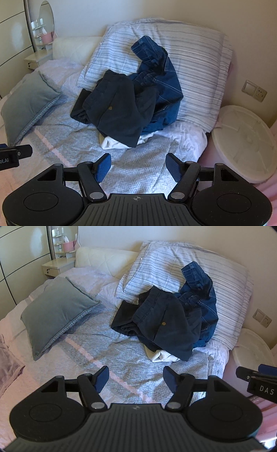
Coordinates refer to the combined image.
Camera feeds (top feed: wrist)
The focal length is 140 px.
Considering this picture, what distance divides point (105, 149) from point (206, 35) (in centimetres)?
66.6

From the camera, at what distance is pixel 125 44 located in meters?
0.649

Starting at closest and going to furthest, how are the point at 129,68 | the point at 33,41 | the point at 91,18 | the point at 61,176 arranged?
the point at 61,176
the point at 129,68
the point at 91,18
the point at 33,41

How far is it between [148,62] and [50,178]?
0.554 metres

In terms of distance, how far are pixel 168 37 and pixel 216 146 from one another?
54.7cm

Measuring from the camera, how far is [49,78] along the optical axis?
2.514ft

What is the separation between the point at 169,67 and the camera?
496 millimetres

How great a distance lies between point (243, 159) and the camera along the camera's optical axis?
0.466 metres

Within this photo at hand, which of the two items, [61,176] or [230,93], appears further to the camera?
[230,93]

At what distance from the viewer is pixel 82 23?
950 millimetres

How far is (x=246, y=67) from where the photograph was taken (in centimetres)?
59.7

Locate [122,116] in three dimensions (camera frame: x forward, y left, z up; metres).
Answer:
(0.463, 0.055, -0.009)

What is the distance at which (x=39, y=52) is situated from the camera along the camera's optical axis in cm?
133.3

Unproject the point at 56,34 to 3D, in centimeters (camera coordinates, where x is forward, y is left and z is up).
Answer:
(118.2, 92.7, 92.3)

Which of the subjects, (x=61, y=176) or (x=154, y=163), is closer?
(x=61, y=176)

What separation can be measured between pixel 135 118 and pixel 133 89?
4.86 inches

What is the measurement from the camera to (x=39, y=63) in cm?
112.2
